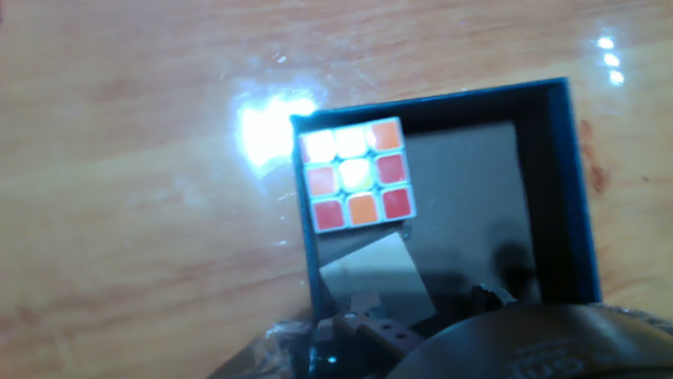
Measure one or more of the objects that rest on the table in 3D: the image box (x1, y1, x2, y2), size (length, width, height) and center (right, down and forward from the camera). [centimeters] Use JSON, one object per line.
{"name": "dark blue box", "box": [291, 79, 601, 320], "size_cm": [14.9, 12.7, 7.3], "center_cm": [5.5, 1.4, 28.2]}

